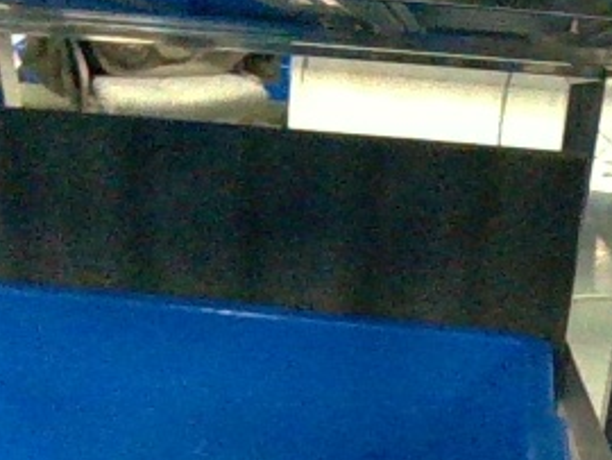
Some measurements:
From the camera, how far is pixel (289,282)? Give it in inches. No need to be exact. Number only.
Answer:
22
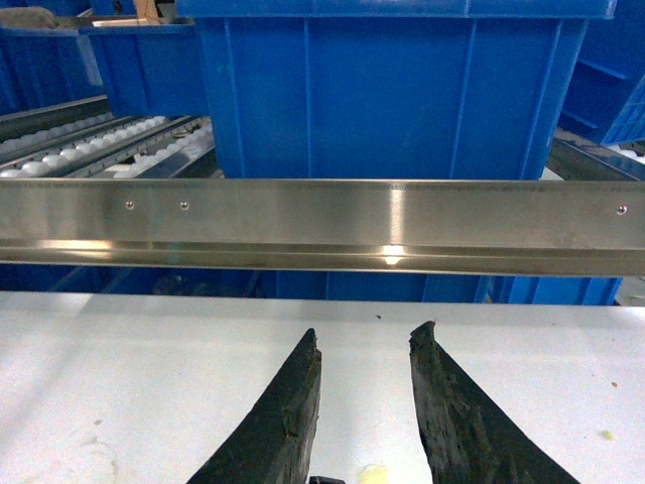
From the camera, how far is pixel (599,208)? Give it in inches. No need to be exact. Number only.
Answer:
14
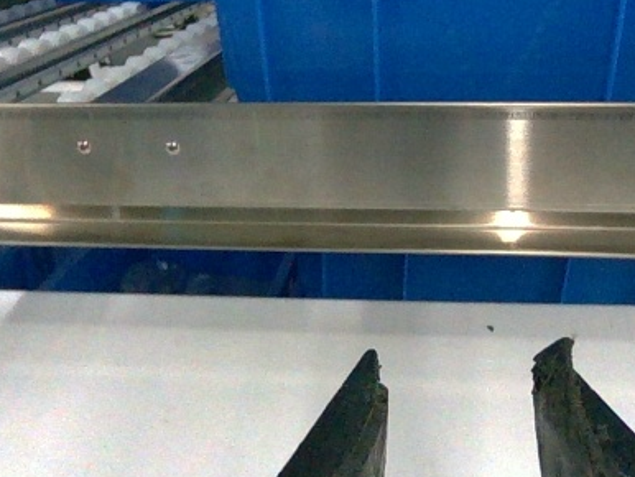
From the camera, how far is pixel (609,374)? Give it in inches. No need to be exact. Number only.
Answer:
16
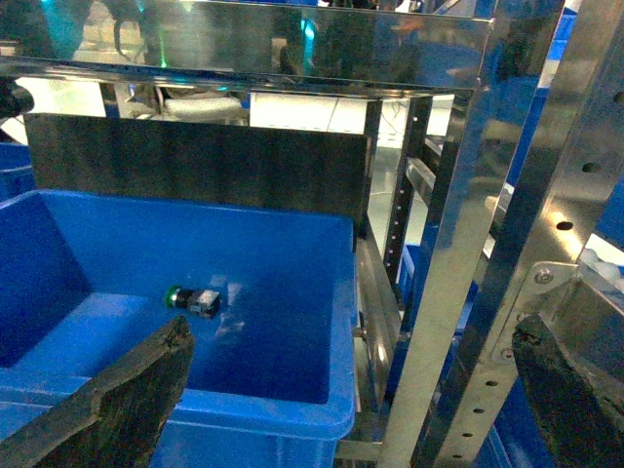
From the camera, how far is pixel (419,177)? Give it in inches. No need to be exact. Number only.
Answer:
30
